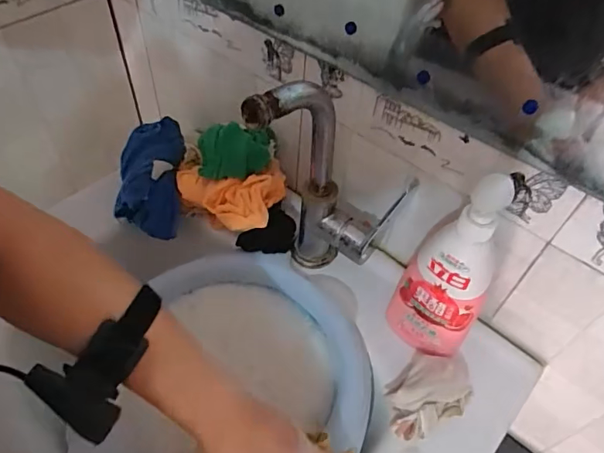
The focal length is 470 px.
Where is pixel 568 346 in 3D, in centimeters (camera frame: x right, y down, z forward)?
(27.9, 12.6, 48.8)

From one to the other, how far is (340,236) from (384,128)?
4.81 inches

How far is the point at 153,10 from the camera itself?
641mm

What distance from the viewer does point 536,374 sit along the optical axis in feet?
1.672

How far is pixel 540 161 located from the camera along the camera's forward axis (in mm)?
399

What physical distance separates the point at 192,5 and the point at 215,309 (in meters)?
0.364

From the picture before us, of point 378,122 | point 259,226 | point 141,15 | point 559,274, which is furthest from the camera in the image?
point 141,15

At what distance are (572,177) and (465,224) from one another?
0.091m

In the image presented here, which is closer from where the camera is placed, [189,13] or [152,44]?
[189,13]

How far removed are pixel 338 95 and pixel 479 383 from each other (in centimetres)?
34.2

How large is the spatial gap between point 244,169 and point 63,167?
411 mm

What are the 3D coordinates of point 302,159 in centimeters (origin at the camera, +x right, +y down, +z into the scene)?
(0.1, -8.9, 64.3)

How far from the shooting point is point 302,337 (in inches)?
21.41

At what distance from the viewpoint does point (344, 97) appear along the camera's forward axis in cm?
50.6

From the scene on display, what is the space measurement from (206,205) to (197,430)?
0.293 metres

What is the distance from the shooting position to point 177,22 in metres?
0.623

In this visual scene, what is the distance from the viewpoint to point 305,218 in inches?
21.36

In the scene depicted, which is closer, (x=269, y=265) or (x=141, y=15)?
(x=269, y=265)

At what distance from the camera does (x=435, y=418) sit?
0.443 meters

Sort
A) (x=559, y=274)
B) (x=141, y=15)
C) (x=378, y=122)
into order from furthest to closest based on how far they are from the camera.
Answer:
(x=141, y=15), (x=378, y=122), (x=559, y=274)

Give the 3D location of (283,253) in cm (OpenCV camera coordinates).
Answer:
(-2.3, 3.4, 58.4)

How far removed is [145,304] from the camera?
1.164ft

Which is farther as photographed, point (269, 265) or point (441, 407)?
point (269, 265)
